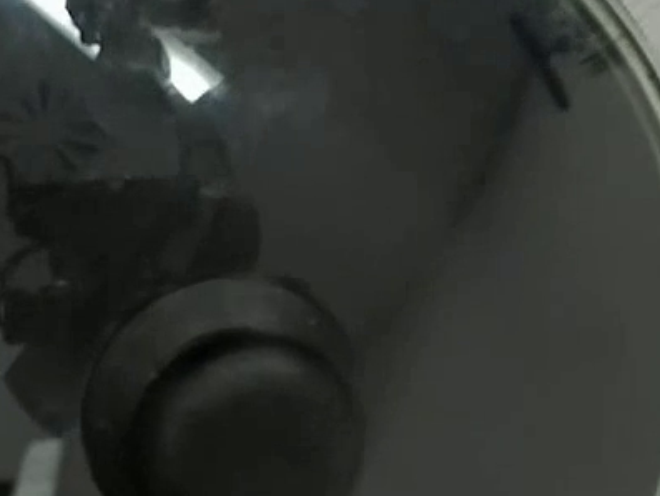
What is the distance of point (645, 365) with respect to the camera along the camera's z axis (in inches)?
11.55

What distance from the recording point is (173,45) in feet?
0.84

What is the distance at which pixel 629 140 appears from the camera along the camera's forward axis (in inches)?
11.12

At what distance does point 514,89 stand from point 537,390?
70 mm

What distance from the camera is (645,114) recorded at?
28.2 cm

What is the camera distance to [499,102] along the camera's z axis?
0.28 metres

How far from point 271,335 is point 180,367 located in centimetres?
1.8

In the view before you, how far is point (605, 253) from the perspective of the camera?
28.8cm

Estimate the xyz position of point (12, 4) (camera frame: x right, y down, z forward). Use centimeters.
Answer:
(-6.6, -5.0, 25.0)

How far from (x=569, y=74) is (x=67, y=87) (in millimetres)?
108

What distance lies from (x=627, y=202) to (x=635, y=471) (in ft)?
0.21

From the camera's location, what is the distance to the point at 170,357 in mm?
219

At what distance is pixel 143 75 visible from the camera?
257 mm

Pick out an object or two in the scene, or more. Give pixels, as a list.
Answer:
- lid (479, 230)

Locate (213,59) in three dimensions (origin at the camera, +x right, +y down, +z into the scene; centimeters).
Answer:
(-2.5, -3.9, 25.9)
